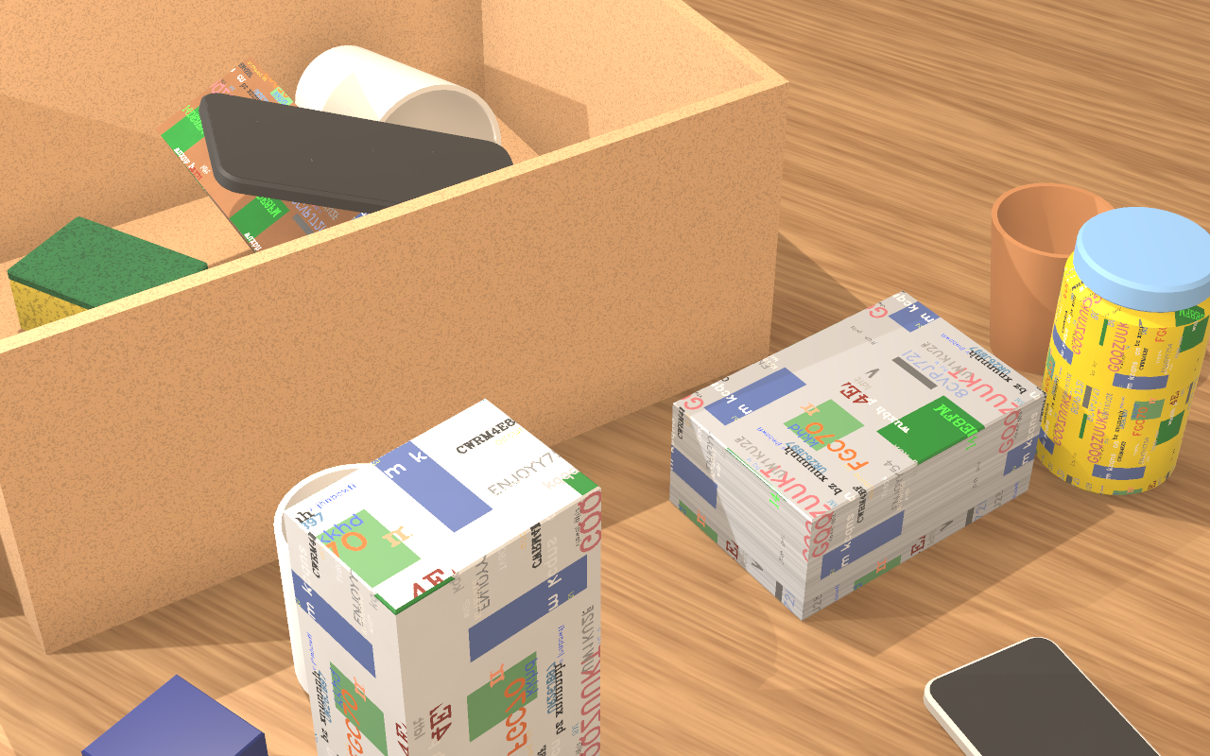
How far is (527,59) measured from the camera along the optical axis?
1146 millimetres

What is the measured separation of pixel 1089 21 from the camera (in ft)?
4.298

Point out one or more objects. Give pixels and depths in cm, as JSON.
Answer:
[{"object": "phone", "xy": [334, 155], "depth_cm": 92.5}, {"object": "cup", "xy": [1032, 270], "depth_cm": 97.7}]

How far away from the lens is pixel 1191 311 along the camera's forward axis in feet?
2.899

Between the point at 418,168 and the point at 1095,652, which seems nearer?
the point at 1095,652

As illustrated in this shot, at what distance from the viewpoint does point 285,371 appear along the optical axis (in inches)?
33.71

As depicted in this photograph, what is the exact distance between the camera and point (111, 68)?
1.060 m

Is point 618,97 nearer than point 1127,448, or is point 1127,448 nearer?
point 1127,448

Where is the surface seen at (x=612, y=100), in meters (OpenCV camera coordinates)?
(0.004, -0.153, 1.071)

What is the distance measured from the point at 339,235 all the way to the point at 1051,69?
60.8 cm

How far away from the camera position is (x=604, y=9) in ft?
3.422

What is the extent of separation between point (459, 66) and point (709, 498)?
1.296 feet

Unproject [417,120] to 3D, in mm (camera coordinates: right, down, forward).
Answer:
(-109, -150, 1128)

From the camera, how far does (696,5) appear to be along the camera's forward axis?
1324 millimetres

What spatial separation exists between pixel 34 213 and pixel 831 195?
45.8 cm

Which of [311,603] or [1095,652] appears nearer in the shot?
[311,603]

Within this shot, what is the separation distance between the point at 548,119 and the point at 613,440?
250 millimetres

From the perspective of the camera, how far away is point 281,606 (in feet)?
2.941
